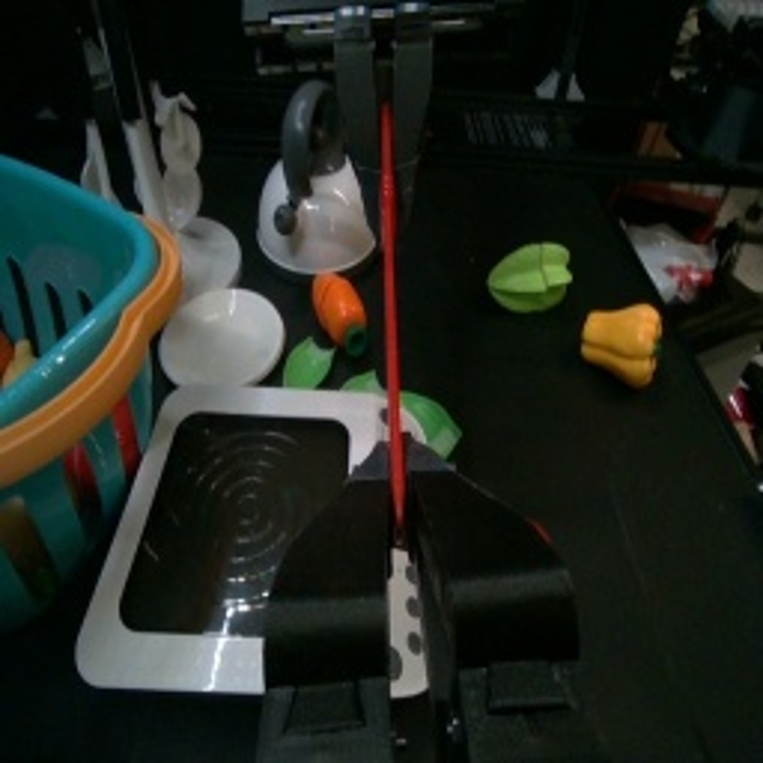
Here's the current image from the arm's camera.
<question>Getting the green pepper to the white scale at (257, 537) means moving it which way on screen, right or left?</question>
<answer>Left.</answer>
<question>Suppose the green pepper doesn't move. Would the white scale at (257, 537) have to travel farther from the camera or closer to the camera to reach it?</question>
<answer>Farther.</answer>
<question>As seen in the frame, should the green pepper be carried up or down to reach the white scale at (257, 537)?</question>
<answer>Down.</answer>
